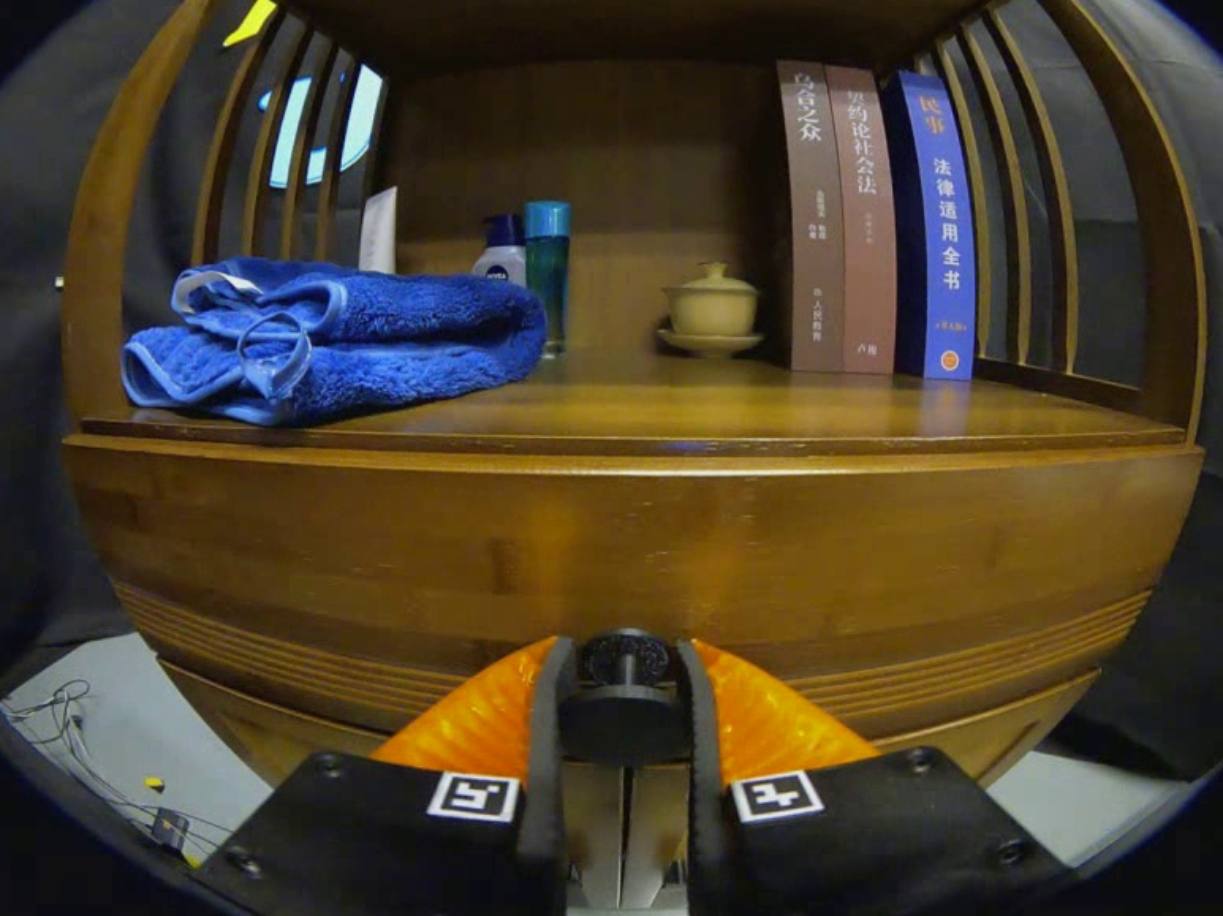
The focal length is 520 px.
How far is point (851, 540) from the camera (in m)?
0.135
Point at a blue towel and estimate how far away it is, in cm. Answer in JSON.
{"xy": [298, 361], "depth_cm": 13.2}
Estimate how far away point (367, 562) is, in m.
0.137
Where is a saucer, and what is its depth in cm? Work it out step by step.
Pixel: (714, 345)
Opposite edges: (662, 341), (751, 346)
Size in pixels = sqrt((751 - 662)^2 + (346 - 341)^2) = 89 px
True size: about 6.9 cm
Distance = focal length * true size / size in pixels = 520 * 6.9 / 89 = 40.3 cm
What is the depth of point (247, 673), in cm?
14.6
